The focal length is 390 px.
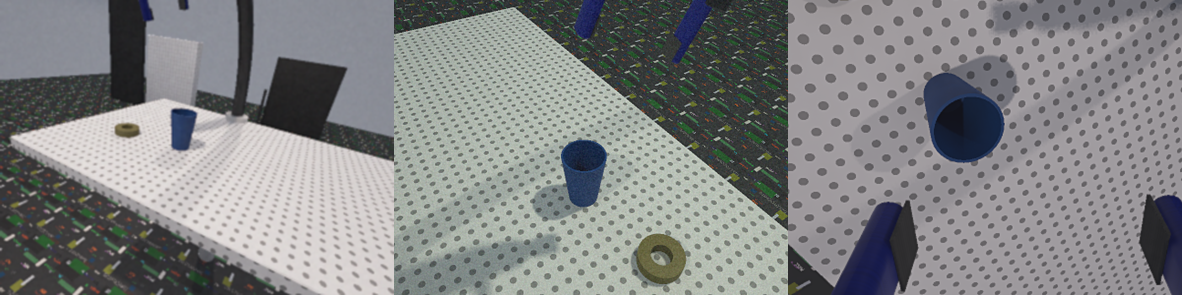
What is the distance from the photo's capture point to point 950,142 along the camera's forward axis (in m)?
0.40

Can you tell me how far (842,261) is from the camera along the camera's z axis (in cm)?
50.3

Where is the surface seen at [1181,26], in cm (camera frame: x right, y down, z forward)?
(26.3, -16.3, 49.9)

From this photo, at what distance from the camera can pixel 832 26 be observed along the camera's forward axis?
380mm

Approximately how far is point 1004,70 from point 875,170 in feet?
0.61

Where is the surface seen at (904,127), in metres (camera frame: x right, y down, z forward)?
(-0.089, -0.023, 0.448)

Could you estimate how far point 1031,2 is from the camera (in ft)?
1.40

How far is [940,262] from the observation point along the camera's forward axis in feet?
1.81

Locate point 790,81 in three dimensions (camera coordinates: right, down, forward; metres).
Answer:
(-0.185, -0.064, 0.392)

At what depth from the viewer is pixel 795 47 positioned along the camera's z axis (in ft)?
1.25

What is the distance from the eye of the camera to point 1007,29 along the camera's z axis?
0.43m

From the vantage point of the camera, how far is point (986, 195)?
525 mm

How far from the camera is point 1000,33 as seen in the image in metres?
0.43

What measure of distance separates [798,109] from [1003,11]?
23.2cm
